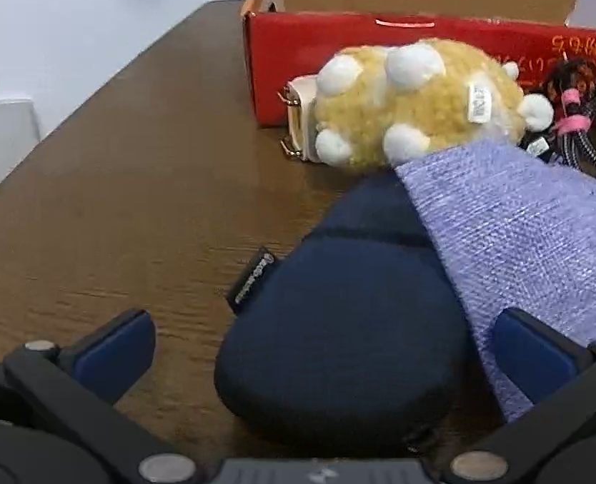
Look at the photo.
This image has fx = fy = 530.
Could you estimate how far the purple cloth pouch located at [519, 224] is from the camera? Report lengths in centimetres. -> Estimated at 15.1 centimetres.
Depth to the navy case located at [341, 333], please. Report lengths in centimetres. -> Estimated at 14.0 centimetres.
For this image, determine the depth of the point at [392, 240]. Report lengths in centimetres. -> 17.2 centimetres.
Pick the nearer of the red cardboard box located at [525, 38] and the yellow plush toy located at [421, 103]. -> Pretty sure it's the yellow plush toy.
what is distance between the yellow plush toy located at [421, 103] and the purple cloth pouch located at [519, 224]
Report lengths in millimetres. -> Estimated: 55 millimetres.
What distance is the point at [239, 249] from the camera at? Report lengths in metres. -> Approximately 0.228 metres.
